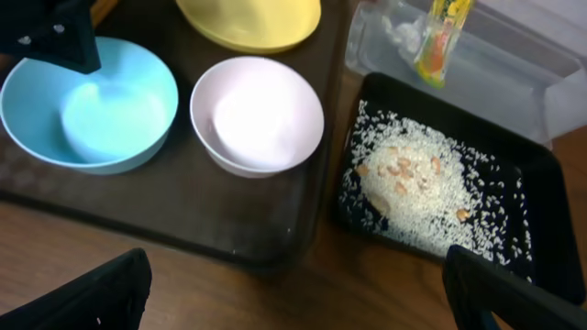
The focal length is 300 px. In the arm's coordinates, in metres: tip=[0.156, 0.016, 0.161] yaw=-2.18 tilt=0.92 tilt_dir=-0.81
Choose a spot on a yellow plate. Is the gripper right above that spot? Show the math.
Yellow plate: pixel (258, 27)
Spot straight below the gripper: (235, 296)
Offset right in the picture ≈ -0.003 m
Offset up in the picture ≈ 0.304 m
Picture right, in the arm's axes = (cos(yaw), sin(yaw)) = (cos(-2.18), sin(-2.18)) = (-0.572, -0.820)
Picture up, in the arm's axes = (-sin(yaw), cos(yaw)) = (0.820, -0.572)
Move = offset right · picture right + offset up · picture up = -0.003 · (-0.572, -0.820) + 0.304 · (0.820, -0.572) = (0.251, -0.171) m
Goal = tip + move = (0.156, 0.016) + (0.251, -0.171) = (0.407, -0.155) m
Length of the move = √(0.251² + (-0.171)²) = 0.304 m
Lined up (within 0.02 m)? 0.304 ≥ 0.02, so no
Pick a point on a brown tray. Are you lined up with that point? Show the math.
Brown tray: pixel (231, 218)
Spot straight below the gripper: (235, 296)
Offset right in the picture ≈ -0.010 m
Offset up in the picture ≈ 0.065 m
Picture right, in the arm's axes = (cos(yaw), sin(yaw)) = (cos(-2.18), sin(-2.18)) = (-0.572, -0.820)
Picture up, in the arm's axes = (-sin(yaw), cos(yaw)) = (0.820, -0.572)
Move = offset right · picture right + offset up · picture up = -0.010 · (-0.572, -0.820) + 0.065 · (0.820, -0.572) = (0.059, -0.029) m
Goal = tip + move = (0.156, 0.016) + (0.059, -0.029) = (0.215, -0.013) m
Length of the move = √(0.059² + (-0.029)²) = 0.066 m
Lined up (within 0.02 m)? 0.066 ≥ 0.02, so no
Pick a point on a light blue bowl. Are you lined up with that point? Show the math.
Light blue bowl: pixel (86, 120)
Spot straight below the gripper: (235, 296)
Offset right in the picture ≈ -0.147 m
Offset up in the picture ≈ 0.140 m
Picture right, in the arm's axes = (cos(yaw), sin(yaw)) = (cos(-2.18), sin(-2.18)) = (-0.572, -0.820)
Picture up, in the arm's axes = (-sin(yaw), cos(yaw)) = (0.820, -0.572)
Move = offset right · picture right + offset up · picture up = -0.147 · (-0.572, -0.820) + 0.140 · (0.820, -0.572) = (0.199, 0.040) m
Goal = tip + move = (0.156, 0.016) + (0.199, 0.040) = (0.355, 0.056) m
Length of the move = √(0.199² + 0.040²) = 0.203 m
Lined up (within 0.02 m)? 0.203 ≥ 0.02, so no
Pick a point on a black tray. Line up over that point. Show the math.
Black tray: pixel (528, 163)
Spot straight below the gripper: (235, 296)
Offset right in the picture ≈ 0.355 m
Offset up in the picture ≈ 0.162 m
Picture right, in the arm's axes = (cos(yaw), sin(yaw)) = (cos(-2.18), sin(-2.18)) = (-0.572, -0.820)
Picture up, in the arm's axes = (-sin(yaw), cos(yaw)) = (0.820, -0.572)
Move = offset right · picture right + offset up · picture up = 0.355 · (-0.572, -0.820) + 0.162 · (0.820, -0.572) = (-0.070, -0.384) m
Goal = tip + move = (0.156, 0.016) + (-0.070, -0.384) = (0.086, -0.368) m
Length of the move = √((-0.070)² + (-0.384)²) = 0.390 m
Lined up before moving (within 0.02 m)? 0.390 ≥ 0.02, so no
